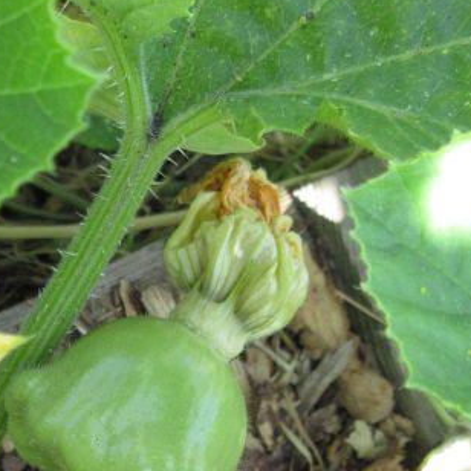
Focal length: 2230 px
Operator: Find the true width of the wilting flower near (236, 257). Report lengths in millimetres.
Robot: 35 millimetres
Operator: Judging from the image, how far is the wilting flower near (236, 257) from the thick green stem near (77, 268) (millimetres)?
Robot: 41 millimetres
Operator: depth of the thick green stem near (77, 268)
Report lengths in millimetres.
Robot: 573 millimetres
